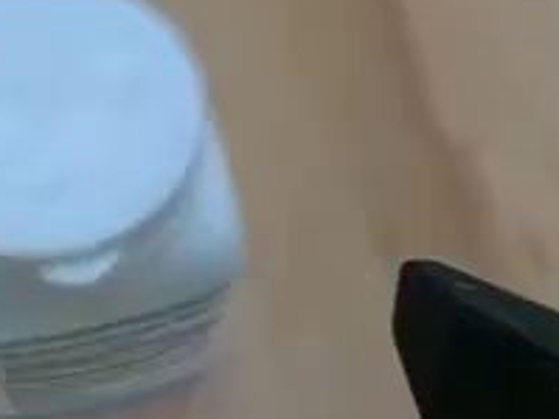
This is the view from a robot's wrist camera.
<question>Please report the distance between the lens and the spot at pixel [240, 195]. I need it in cm. Return JSON.</question>
<answer>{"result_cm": 19.5}</answer>
<question>Distance from the spot at pixel [214, 88] to the spot at pixel [130, 23]? I need it in cm. Return JSON.</question>
<answer>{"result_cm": 9.5}</answer>
<question>the depth at the spot at pixel [167, 99]? I need it in cm. Return JSON.</question>
<answer>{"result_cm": 10.7}</answer>
<question>Is the camera closer to the spot at pixel [130, 23] than to the spot at pixel [242, 139]? Return JSON.</question>
<answer>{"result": true}</answer>
<question>how far is the spot at pixel [307, 15] from the spot at pixel [240, 195] in real life
I need it in cm. Return JSON.</question>
<answer>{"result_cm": 5.0}</answer>
<question>How far from the spot at pixel [532, 7] is the spot at pixel [167, 99]? I need it in cm. Return JSON.</question>
<answer>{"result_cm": 14.2}</answer>
<question>How far is the spot at pixel [307, 15] from me, looking through this camera? I need it in cm. Return JSON.</question>
<answer>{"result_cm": 21.7}</answer>
